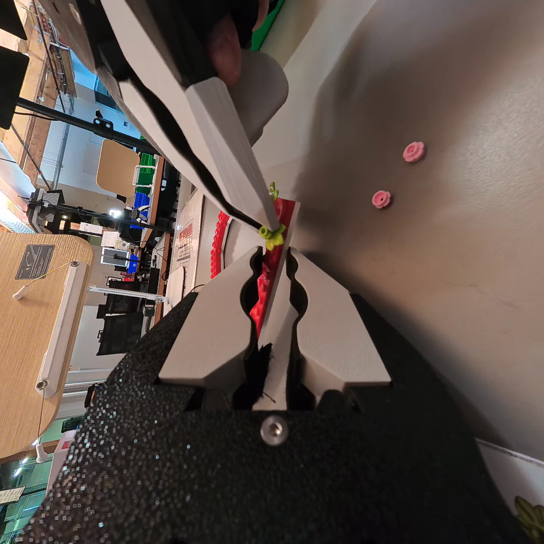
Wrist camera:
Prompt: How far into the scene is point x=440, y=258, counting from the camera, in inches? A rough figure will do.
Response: Approx. 3 inches

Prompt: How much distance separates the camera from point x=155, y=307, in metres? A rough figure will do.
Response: Approx. 1.54 metres

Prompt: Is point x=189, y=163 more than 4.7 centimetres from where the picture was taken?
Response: Yes

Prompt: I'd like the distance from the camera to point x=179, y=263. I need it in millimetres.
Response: Approx. 482 millimetres

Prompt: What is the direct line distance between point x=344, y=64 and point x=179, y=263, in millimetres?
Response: Approx. 431 millimetres

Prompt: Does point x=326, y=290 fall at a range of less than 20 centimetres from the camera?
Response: Yes

